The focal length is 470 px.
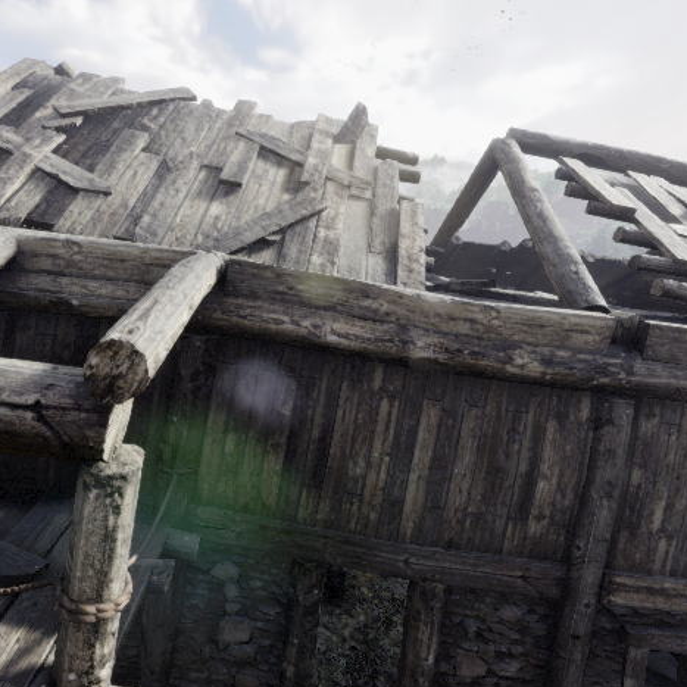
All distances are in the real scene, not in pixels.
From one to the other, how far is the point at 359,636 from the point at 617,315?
281 inches

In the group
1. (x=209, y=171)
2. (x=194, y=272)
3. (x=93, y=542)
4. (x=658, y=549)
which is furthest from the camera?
(x=209, y=171)

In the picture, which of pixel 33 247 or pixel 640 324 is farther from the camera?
pixel 640 324

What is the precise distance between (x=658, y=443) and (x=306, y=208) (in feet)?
17.1

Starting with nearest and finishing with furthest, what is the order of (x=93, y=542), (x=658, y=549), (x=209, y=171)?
(x=93, y=542) → (x=658, y=549) → (x=209, y=171)

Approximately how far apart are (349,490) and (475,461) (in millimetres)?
1489

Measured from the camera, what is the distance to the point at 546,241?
7048 millimetres

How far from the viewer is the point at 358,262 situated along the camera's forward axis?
6.50 m

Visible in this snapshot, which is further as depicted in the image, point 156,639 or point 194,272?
point 156,639

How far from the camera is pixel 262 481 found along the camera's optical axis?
5.41 metres

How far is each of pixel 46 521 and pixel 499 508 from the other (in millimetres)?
5047

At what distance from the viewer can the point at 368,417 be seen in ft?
18.0

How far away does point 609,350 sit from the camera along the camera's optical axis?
5.62 metres

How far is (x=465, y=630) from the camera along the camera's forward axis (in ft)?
19.1

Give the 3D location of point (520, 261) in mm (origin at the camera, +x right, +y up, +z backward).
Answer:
(4638, 2233, -13098)

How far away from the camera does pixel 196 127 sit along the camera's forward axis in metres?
7.82

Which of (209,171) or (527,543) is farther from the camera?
(209,171)

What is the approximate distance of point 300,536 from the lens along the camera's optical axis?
5.53 meters

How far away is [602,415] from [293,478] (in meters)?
3.55

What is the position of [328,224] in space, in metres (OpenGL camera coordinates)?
(-0.24, 1.76, -6.86)

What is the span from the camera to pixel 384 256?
669 centimetres

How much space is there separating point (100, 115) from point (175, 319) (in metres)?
6.24

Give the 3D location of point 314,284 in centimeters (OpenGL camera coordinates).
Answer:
(-35, 66, -517)
